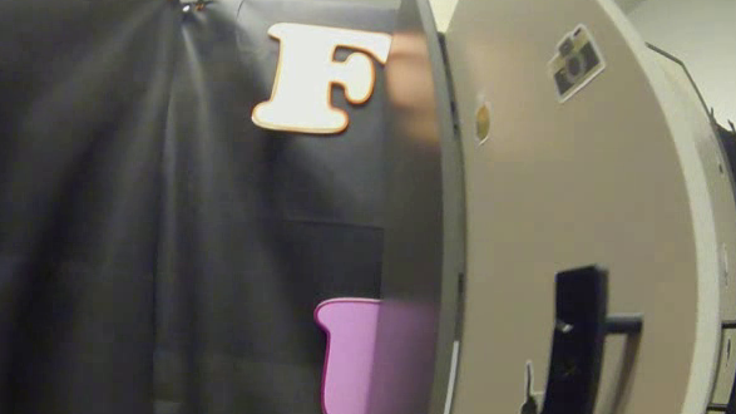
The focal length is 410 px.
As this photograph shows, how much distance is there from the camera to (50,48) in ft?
1.023

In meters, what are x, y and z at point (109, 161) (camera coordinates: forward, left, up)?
(0.461, 0.341, 0.086)

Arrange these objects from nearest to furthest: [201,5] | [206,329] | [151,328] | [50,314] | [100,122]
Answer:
[50,314] → [100,122] → [151,328] → [206,329] → [201,5]

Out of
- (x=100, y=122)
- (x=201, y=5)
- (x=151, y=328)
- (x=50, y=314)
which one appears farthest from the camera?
(x=201, y=5)

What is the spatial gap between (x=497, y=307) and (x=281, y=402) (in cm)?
48.2

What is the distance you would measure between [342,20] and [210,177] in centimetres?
49.0

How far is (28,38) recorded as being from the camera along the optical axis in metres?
0.269

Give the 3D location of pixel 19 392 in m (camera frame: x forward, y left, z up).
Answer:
(0.238, 0.334, -0.194)

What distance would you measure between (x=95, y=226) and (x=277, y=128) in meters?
0.380

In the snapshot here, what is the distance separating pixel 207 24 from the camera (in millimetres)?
752

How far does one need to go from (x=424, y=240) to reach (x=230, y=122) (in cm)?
46.6

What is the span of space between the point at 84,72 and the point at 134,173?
20.3cm

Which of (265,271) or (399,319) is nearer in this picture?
(399,319)

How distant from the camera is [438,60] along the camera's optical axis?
1.375 ft

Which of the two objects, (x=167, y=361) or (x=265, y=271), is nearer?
(x=167, y=361)

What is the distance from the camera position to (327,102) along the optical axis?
28.75 inches

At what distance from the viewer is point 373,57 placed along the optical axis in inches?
30.53

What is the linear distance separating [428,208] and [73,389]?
0.468 m

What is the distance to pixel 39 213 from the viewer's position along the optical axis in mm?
311

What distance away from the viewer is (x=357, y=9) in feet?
2.675

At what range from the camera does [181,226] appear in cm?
61.4

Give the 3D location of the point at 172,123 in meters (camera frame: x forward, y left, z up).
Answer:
(0.652, 0.339, 0.185)

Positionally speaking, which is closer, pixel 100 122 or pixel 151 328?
pixel 100 122
